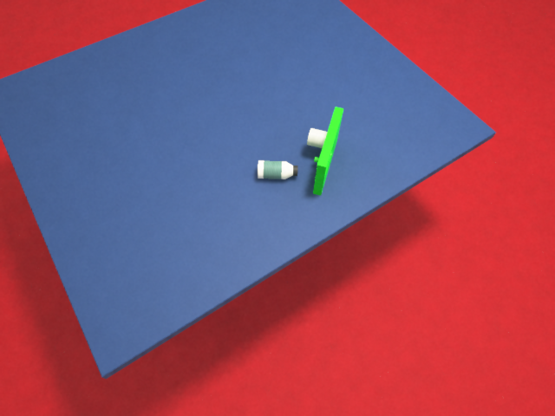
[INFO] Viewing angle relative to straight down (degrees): 30°
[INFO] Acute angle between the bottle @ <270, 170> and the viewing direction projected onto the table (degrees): 88°
